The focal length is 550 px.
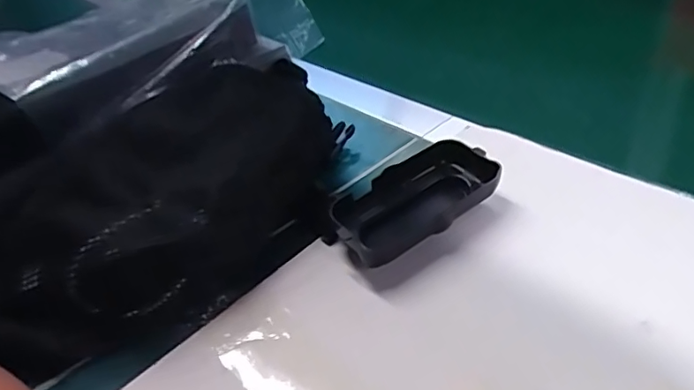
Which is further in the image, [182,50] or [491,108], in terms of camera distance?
[491,108]

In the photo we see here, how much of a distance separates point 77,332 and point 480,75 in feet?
2.682

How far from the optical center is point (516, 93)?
3.266ft

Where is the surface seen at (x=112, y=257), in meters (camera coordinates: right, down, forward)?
(-0.133, 0.035, 0.311)

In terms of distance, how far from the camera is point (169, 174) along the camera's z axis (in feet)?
1.119

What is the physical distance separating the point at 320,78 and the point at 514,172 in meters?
0.211

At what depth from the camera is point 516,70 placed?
0.951 meters

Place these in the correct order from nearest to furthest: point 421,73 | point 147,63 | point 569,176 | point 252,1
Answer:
point 569,176 < point 147,63 < point 252,1 < point 421,73

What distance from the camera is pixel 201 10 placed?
0.431m

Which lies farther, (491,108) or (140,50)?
(491,108)

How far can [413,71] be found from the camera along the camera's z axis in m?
0.986

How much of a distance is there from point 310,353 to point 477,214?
0.134m

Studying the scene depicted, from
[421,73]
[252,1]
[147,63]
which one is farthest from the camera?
[421,73]

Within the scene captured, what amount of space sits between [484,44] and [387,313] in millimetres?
701

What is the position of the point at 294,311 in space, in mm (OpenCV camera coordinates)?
(-30, 67, 315)

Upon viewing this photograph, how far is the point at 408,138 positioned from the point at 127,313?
0.248 metres

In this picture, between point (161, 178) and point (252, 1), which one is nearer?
point (161, 178)

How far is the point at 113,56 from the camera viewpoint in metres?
0.399

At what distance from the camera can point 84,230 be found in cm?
31.3

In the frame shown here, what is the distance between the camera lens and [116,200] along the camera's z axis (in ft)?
1.083

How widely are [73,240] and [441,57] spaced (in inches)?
30.06

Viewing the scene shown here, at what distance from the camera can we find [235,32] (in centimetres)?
44.4

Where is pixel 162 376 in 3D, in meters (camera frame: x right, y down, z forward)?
(-0.100, 0.098, 0.296)
